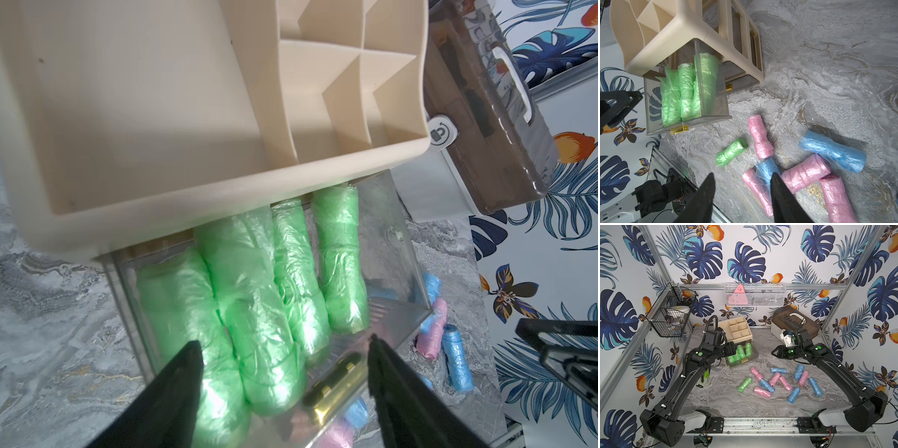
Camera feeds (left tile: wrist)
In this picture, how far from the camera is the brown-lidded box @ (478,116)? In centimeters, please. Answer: ~38 centimeters
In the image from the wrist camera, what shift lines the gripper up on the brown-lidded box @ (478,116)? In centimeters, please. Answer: 29 centimeters to the right, then 4 centimeters up
